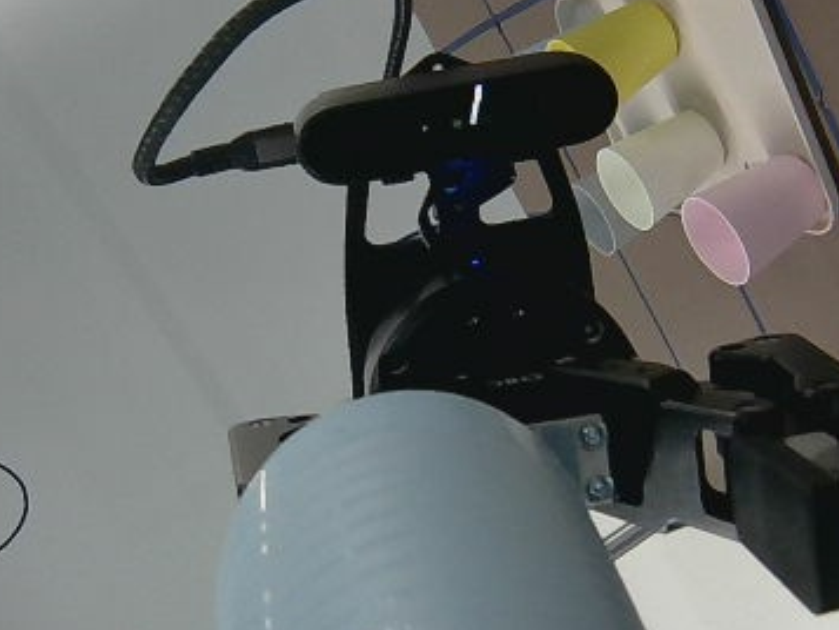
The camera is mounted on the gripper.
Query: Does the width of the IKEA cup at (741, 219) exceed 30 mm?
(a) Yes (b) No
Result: (a)
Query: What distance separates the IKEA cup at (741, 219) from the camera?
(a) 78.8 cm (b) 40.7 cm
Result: (a)
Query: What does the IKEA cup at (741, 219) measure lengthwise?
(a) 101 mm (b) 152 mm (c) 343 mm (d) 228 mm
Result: (a)
